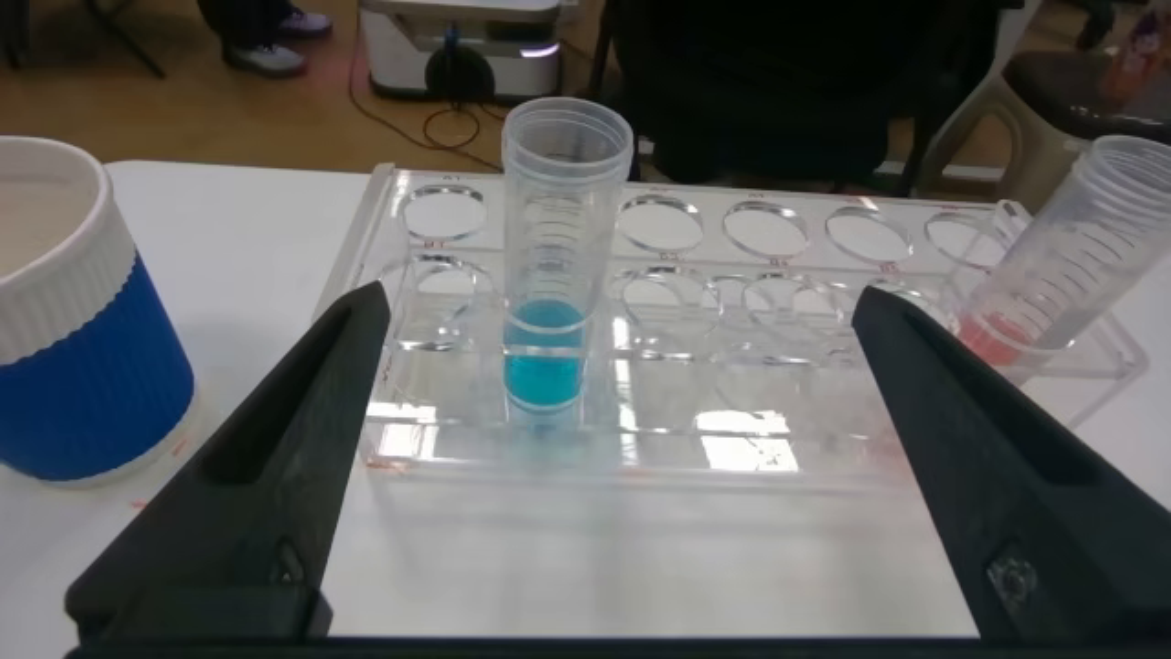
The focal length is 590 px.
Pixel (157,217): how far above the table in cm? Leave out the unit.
0.0
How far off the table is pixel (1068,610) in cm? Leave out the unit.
12.0
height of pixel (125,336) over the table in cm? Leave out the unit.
5.3
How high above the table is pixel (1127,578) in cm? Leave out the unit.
12.6
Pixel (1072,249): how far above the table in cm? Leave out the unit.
9.9
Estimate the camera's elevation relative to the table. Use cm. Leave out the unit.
19.1
